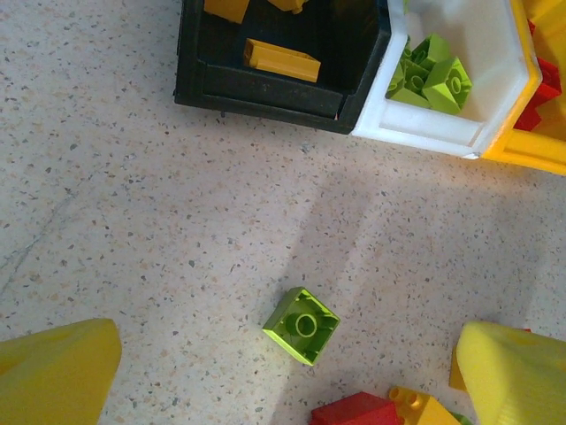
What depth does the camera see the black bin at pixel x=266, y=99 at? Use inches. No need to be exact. 8 in.
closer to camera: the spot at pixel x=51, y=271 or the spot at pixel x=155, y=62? The spot at pixel x=51, y=271.
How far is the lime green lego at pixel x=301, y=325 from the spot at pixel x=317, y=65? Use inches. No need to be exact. 7 in.
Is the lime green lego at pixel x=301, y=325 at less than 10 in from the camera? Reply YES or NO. YES.
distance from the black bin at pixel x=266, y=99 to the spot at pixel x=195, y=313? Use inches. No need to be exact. 5 in.
